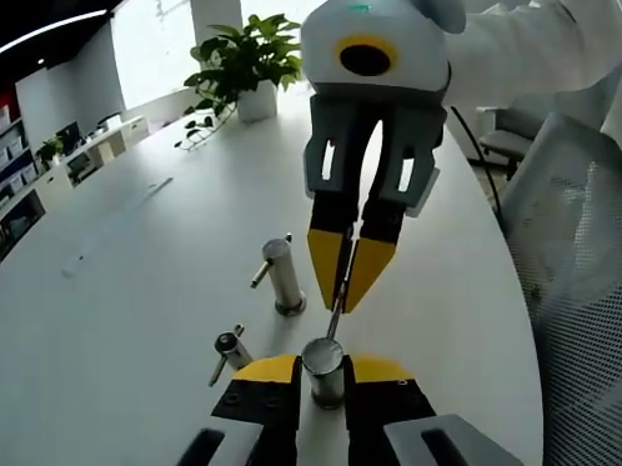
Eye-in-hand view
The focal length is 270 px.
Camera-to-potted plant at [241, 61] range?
64.5 cm
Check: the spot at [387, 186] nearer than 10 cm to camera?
no
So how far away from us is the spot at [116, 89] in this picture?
281.8 cm
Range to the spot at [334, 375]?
11.0 cm
